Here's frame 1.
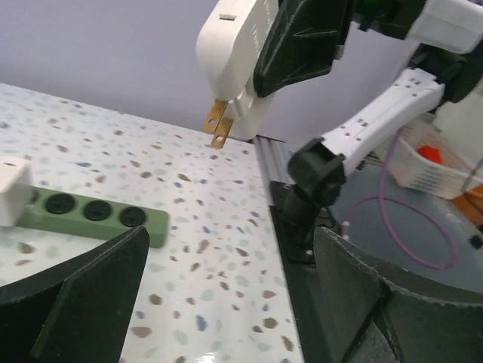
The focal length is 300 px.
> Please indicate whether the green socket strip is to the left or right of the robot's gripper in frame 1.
left
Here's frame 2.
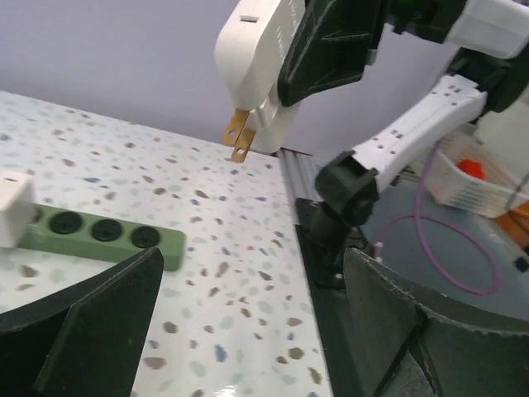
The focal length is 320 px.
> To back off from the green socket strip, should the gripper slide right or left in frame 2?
right
